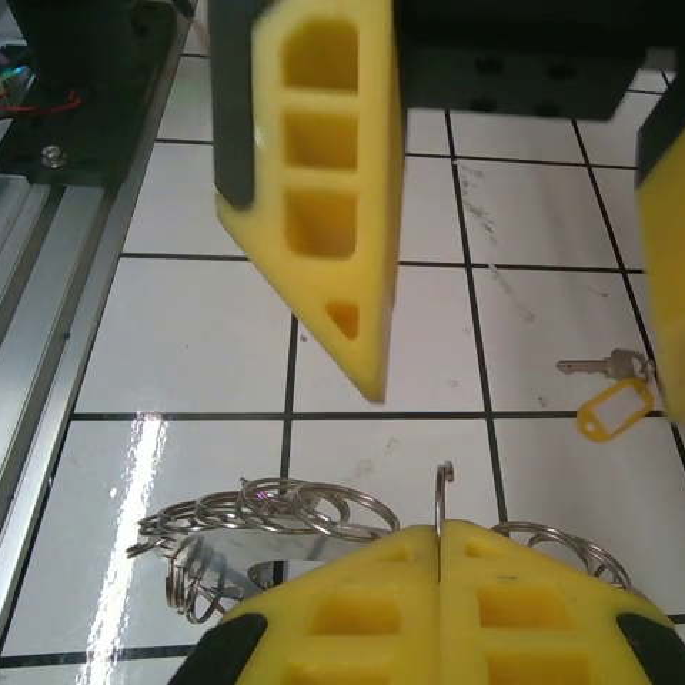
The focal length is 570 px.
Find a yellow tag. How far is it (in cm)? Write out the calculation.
Pixel: (591, 424)
Endpoints: (603, 393), (627, 428)
Apparent size = √((627 − 603)² + (428 − 393)²) = 42 px
Actual size ≈ 2.2 cm
Distance = focal length × actual size / apparent size = 570 × 2.2 / 42 = 29.9 cm
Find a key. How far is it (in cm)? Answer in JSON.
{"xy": [622, 364], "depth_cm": 31.5}
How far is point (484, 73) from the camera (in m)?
0.12
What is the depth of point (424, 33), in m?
0.11
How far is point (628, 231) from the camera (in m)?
0.37
